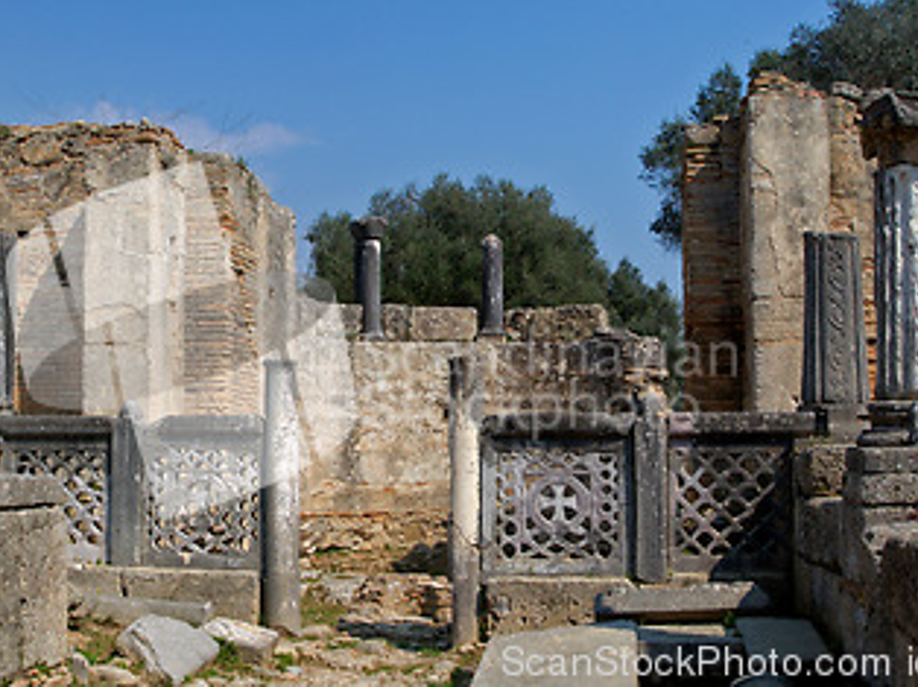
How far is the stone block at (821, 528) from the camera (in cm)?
598.4
